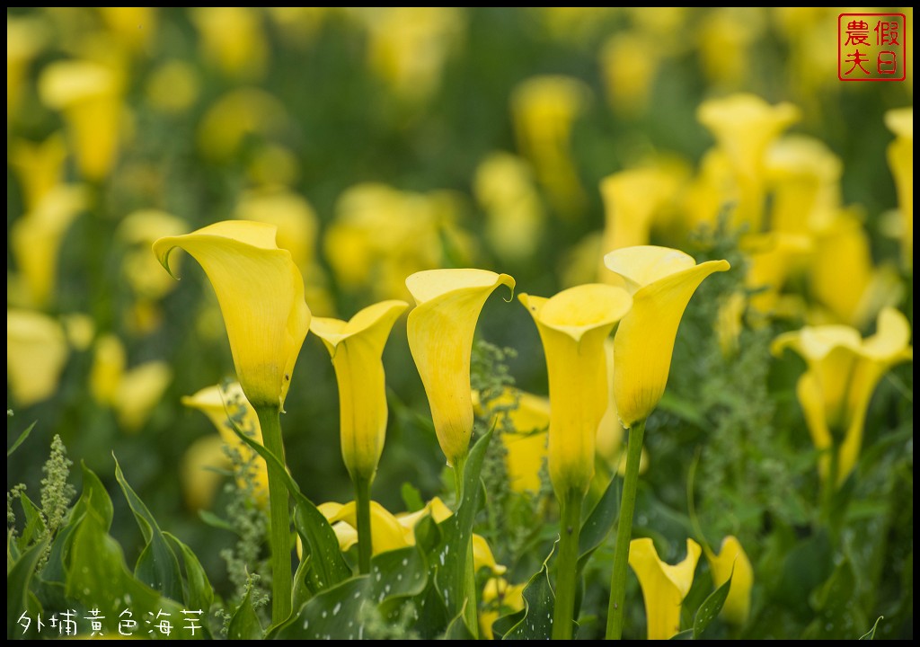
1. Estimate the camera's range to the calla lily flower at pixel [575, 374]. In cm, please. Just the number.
79.4
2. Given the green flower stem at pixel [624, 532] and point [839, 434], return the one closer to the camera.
green flower stem at pixel [624, 532]
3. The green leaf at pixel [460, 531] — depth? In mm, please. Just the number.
799
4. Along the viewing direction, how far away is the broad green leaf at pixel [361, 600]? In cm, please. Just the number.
78.3
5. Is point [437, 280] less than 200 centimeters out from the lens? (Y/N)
Y
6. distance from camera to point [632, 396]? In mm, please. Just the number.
794
